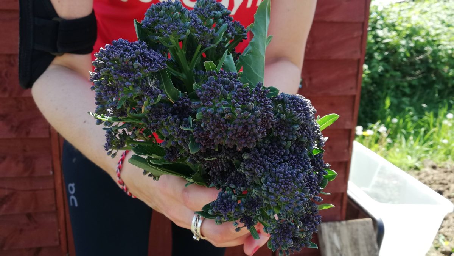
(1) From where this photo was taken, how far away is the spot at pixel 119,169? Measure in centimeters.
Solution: 82.3 cm.
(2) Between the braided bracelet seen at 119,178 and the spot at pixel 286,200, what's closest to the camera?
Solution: The spot at pixel 286,200.
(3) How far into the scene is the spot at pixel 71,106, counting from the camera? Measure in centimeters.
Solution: 85.6 cm.
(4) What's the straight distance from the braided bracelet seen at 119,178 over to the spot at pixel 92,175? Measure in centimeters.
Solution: 17.7 cm.
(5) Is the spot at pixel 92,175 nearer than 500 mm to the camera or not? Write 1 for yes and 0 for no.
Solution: 0
